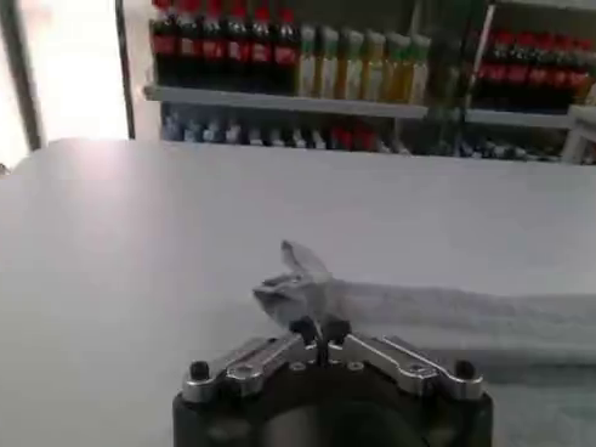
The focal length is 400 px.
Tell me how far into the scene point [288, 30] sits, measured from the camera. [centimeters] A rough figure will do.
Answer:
119 centimeters or so.
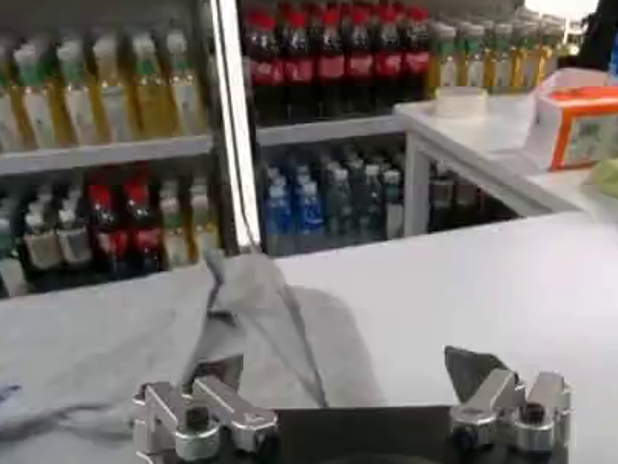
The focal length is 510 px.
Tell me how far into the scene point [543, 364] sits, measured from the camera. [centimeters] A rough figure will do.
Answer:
33 centimeters or so.
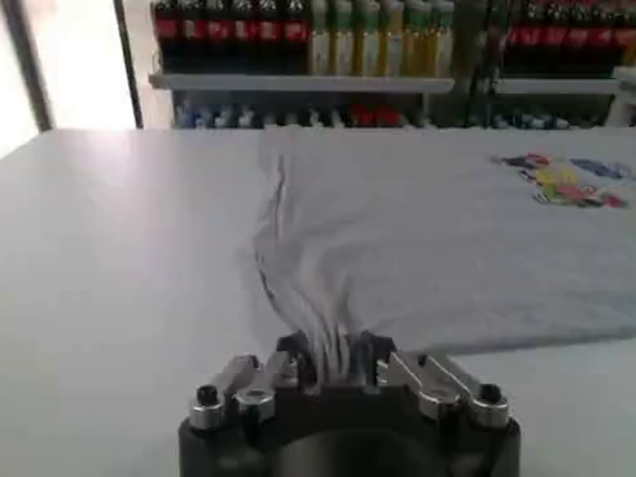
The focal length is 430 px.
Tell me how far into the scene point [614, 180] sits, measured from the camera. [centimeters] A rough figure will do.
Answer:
45 centimeters or so.
